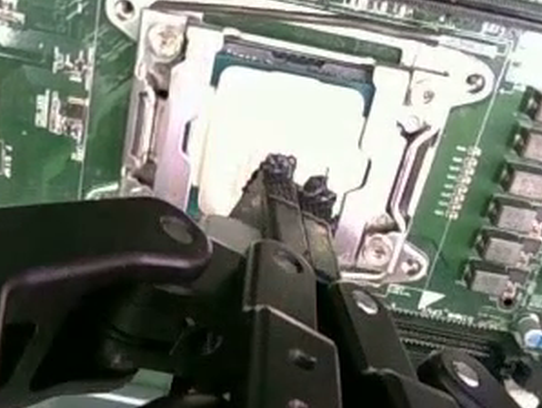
Q1. Are the camera and the grey metal cpu cover seen at x=446, y=102 separated by more than 0.11 m? Reply YES or NO.
A1. YES

Q2. Tell me the distance between point x=142, y=241 and point x=391, y=10. No need to be exact.
A2. approximately 0.11 m

Q3. Checking: how far is point x=142, y=241 from my camera right now? No need to be exact.
A3. approximately 0.10 m

Q4. What's the spatial distance between the grey metal cpu cover seen at x=446, y=102 and point x=113, y=142? No need to be exact.
A4. approximately 0.09 m

Q5. Would you say point x=421, y=188 lies more than 0.1 m from where the camera is? Reply YES or NO.
A5. YES

